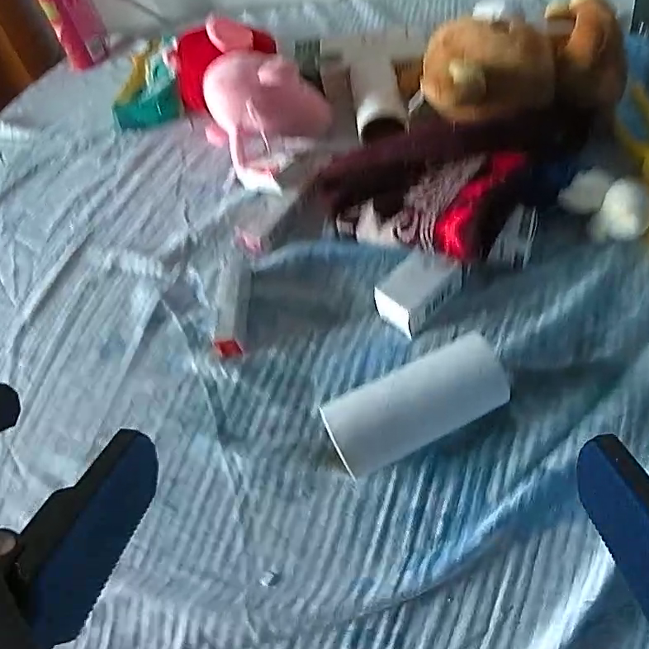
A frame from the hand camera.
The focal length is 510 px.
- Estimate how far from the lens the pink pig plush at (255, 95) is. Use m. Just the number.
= 0.383
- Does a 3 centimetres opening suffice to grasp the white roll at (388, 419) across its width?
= nope
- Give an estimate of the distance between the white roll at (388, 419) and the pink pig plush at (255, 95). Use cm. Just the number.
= 27.3
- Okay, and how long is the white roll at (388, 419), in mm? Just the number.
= 101
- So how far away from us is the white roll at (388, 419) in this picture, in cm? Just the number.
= 26.7
